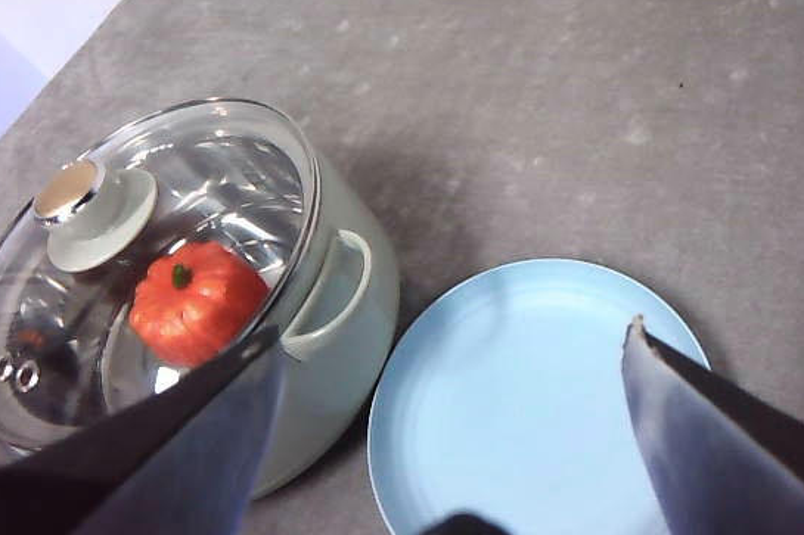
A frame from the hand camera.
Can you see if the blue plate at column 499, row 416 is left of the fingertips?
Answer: no
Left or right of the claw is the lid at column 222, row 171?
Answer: left
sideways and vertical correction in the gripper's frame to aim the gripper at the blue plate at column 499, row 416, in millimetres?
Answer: 28 millimetres right, 186 millimetres down
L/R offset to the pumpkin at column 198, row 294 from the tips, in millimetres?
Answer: 153 millimetres left
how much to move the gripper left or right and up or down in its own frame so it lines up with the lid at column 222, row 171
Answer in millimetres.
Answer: 168 millimetres left, 74 millimetres down
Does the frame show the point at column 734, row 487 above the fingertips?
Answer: no
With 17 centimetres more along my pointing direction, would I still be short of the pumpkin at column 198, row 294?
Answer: yes
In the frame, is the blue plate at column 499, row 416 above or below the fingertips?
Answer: below
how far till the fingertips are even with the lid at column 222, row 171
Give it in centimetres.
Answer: 34.9 centimetres
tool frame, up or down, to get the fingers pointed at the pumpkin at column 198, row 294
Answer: down
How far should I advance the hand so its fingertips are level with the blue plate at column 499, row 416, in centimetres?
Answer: 21.4 centimetres
